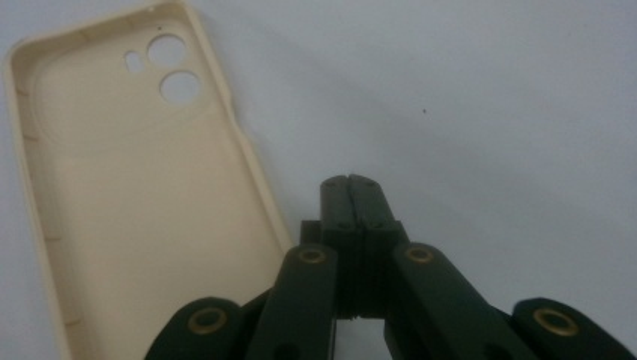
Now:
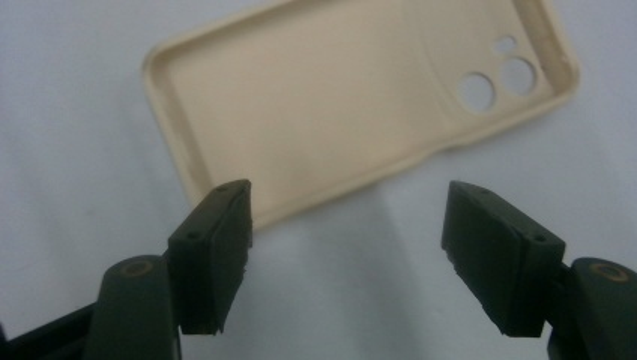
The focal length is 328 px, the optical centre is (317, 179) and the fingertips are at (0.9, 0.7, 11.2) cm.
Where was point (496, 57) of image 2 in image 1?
[146, 68]
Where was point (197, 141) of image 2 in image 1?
out of view
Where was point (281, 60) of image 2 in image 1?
out of view
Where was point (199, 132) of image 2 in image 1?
out of view
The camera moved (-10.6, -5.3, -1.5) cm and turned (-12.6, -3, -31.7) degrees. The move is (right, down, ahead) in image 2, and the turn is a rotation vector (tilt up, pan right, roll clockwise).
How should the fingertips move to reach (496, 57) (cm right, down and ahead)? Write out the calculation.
Match in image 1: (146, 68)
Lens distortion: small
Without the rotation = (146, 68) rotated by (12.6, 3, 31.7) degrees = (258, -95)
Parallax in x = 258 - 496 = -238 px
Pixels from centre = 258 - 317 = -59 px
Depth = (focal length · move right - pixels from centre · move ahead) / parallax = (328 · (-10.6) - (-59) · (-1.5)) / (-238) = (-3476.8 - 88.5) / (-238) = -3565.3 / (-238) = 15.0 cm
Right of the camera ≈ 8.3 cm
Down from the camera ≈ -5.7 cm
Offset = (right, down, depth) - fingertips = (8.3, -5.7, 15.0) - (0.9, 0.7, 11.2) = (7.4, -6.4, 3.8) cm
Would the fingertips close on that exact spot? no
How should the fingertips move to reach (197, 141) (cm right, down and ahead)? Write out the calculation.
Match in image 1: out of view, so can't triangulate
Depth by eye ≈ 13.5 cm
Right of the camera = (x - centre x) · depth / focal length = (197 - 317) · 13.5 / 328 = -4.9 cm
Down from the camera = (y - centre y) · depth / focal length = (141 - 179) · 13.5 / 328 = -1.6 cm
Offset = (right, down, depth) - fingertips = (-4.9, -1.6, 13.5) - (0.9, 0.7, 11.2) = (-5.8, -2.3, 2.3) cm
Would the fingertips close on that exact spot? no
